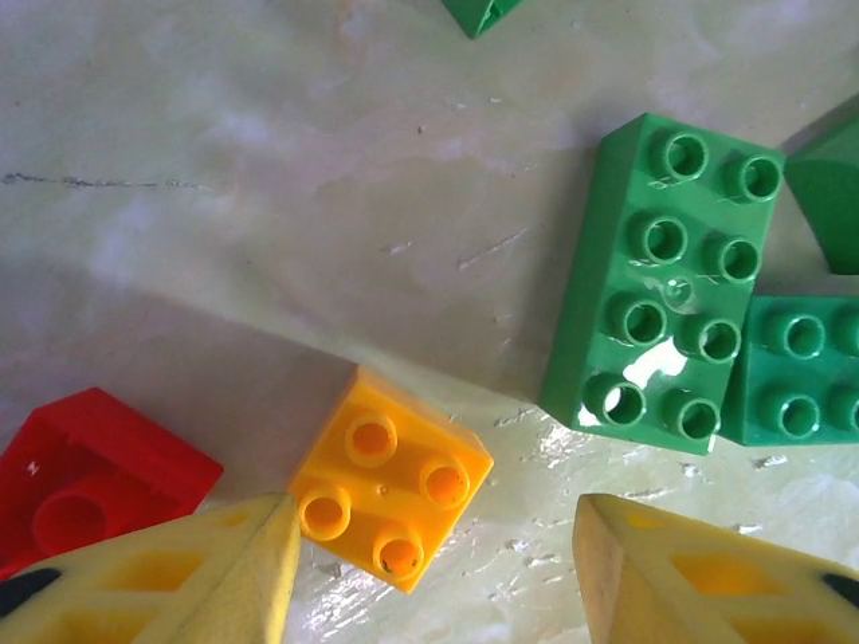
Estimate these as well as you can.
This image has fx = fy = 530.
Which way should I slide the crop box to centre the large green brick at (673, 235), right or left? Right
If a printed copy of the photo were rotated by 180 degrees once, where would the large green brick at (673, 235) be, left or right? Left
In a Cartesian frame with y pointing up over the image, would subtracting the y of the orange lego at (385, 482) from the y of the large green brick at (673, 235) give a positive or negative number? Positive
